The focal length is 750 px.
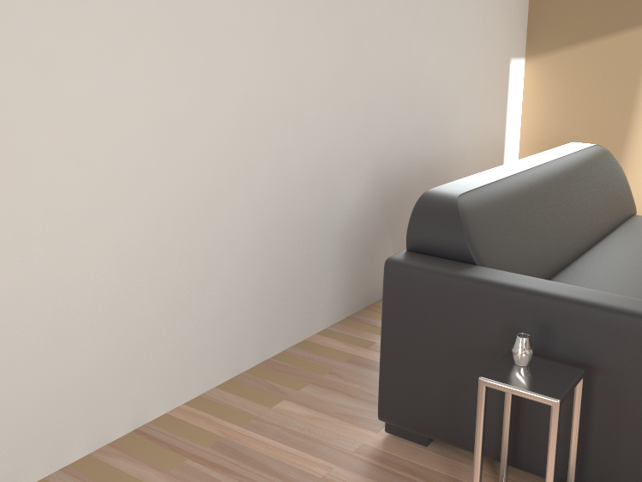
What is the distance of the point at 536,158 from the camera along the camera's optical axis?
141 inches

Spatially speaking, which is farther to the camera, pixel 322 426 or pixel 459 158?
pixel 459 158

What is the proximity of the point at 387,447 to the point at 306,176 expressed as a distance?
1227 millimetres

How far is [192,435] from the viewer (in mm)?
2756

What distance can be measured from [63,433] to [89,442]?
125 millimetres

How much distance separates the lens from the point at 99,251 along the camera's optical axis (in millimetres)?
2493

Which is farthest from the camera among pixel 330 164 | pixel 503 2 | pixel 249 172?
pixel 503 2

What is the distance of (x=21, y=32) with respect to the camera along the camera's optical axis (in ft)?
6.90

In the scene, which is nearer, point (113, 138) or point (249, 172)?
point (113, 138)

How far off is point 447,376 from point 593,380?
1.58ft

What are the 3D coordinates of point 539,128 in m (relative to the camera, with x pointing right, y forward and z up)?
(1.59, 5.39, 0.82)

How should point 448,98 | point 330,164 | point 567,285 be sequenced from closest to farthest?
point 567,285 → point 330,164 → point 448,98

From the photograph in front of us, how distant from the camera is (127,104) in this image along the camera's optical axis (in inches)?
96.9

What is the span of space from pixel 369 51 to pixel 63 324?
196 centimetres

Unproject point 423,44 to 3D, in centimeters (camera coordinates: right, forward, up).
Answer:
(56, 403, 108)

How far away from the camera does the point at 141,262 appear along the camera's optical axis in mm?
2651

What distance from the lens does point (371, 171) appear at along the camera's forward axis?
382 cm

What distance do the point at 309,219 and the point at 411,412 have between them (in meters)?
1.10

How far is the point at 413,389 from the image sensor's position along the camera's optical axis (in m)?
2.62

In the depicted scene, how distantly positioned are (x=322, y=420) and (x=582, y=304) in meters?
1.10

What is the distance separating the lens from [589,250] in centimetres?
338

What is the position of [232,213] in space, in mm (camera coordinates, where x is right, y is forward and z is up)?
(-347, 2998, 109)

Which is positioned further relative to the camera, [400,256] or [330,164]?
[330,164]
